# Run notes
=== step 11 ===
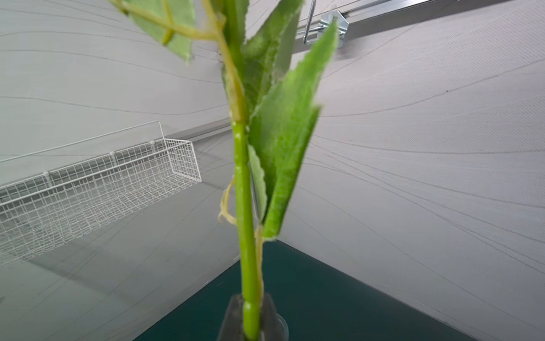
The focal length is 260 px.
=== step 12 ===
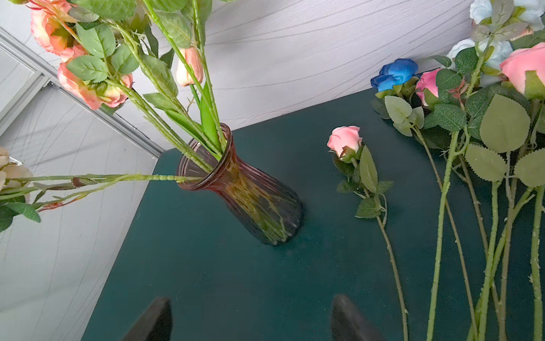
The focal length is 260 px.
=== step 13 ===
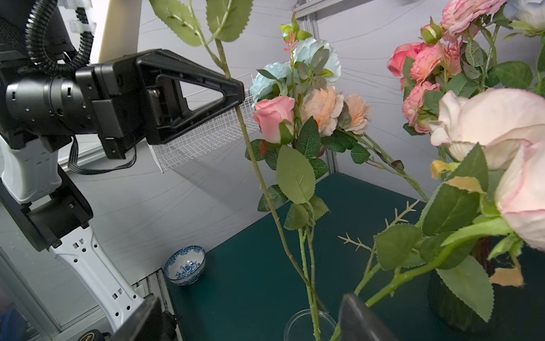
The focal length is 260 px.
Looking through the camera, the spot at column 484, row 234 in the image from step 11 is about 0.46 m away.
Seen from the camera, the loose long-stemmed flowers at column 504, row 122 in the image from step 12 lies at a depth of 0.32 m.
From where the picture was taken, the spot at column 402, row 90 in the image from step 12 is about 0.45 m away.
